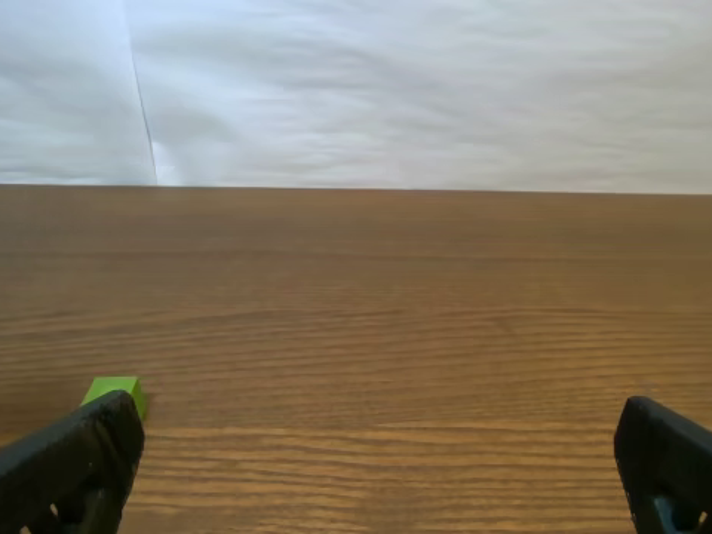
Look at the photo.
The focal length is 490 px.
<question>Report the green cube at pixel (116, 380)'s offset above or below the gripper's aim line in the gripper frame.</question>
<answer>5.1 inches down.</answer>
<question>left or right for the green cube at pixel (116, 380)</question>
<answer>Left.</answer>
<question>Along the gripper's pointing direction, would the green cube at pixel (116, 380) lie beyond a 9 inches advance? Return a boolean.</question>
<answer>False</answer>
